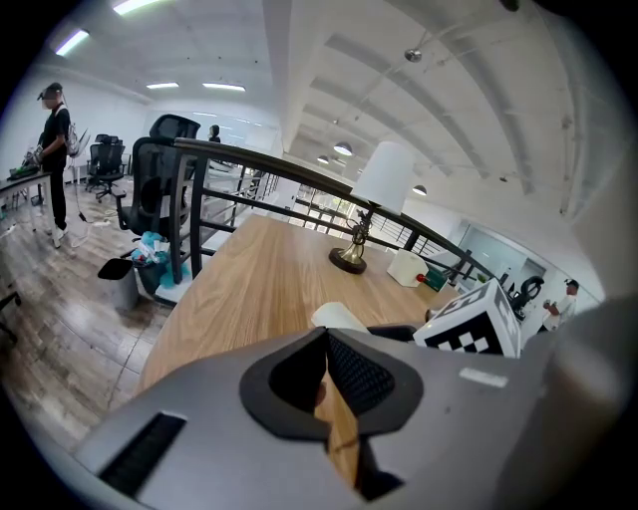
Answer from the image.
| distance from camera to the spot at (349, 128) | 413.6cm |
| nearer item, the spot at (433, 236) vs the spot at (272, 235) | the spot at (272, 235) |
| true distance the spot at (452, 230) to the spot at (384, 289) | 636.9cm |
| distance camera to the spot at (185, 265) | 98.0cm |
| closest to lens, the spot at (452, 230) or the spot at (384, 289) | the spot at (384, 289) |
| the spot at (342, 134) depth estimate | 448.7cm |
